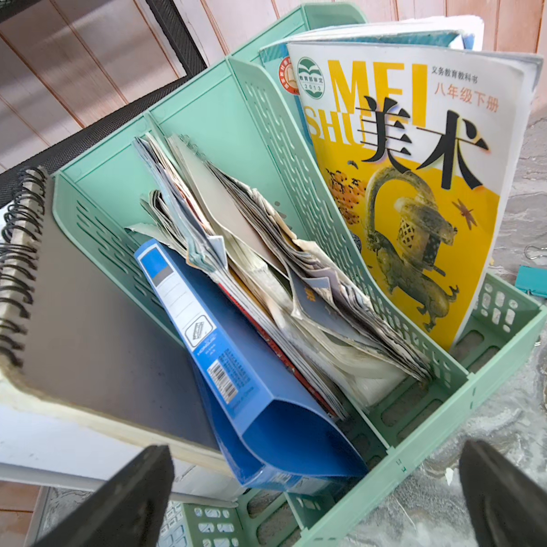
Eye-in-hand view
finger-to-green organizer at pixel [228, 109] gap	27.4 centimeters
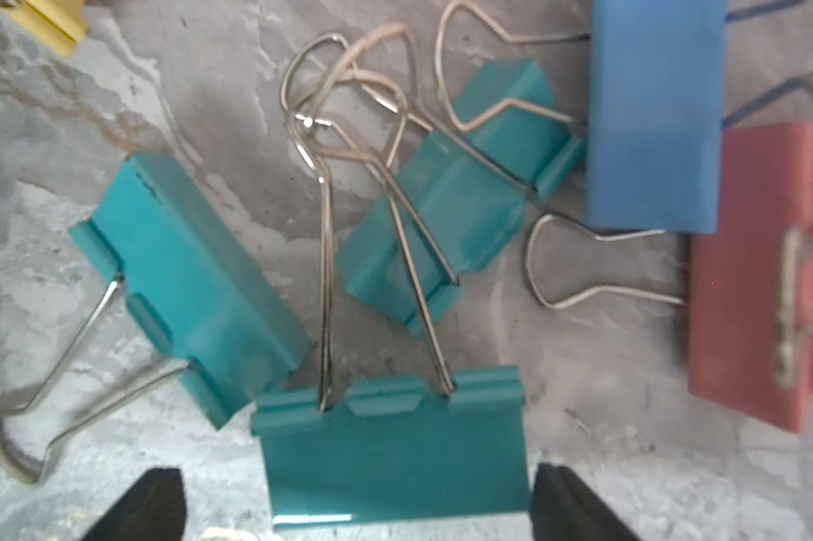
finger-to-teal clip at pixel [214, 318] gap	4.3 centimeters
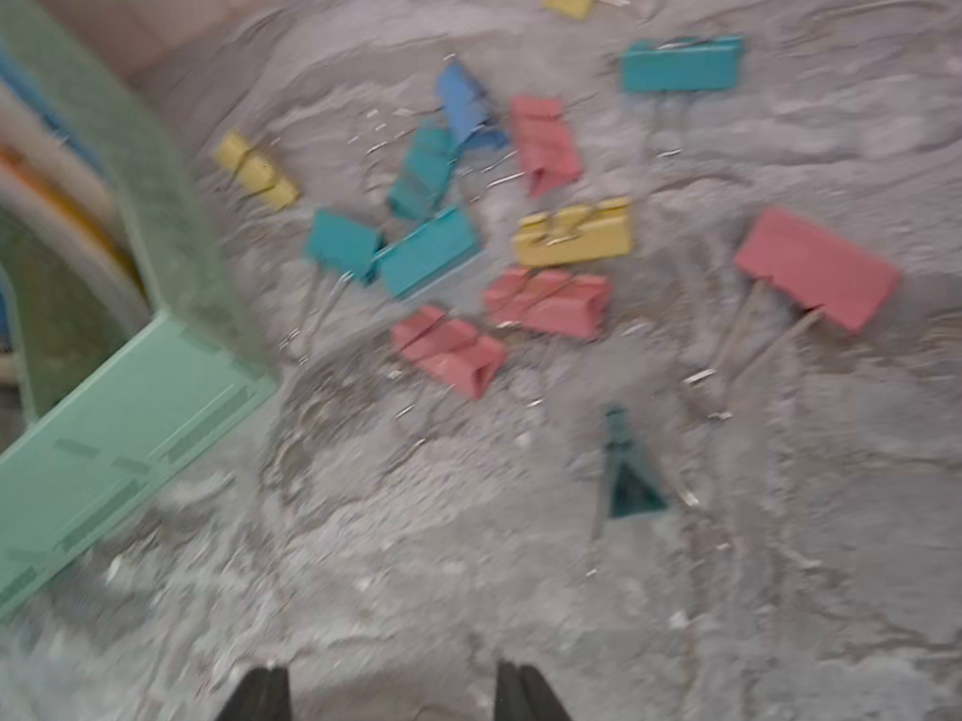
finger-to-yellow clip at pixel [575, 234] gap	23.4 centimeters
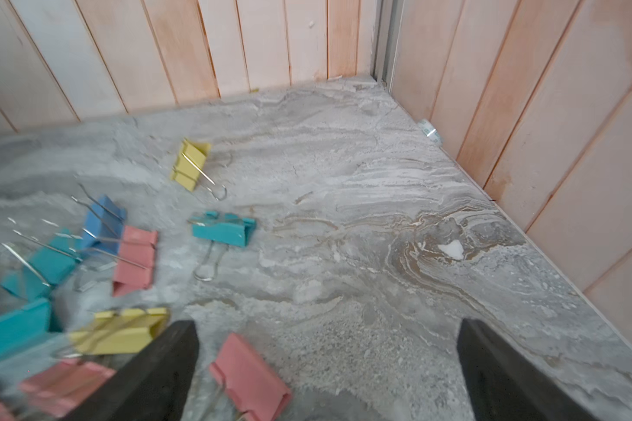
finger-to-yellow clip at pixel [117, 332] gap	17.6 centimeters
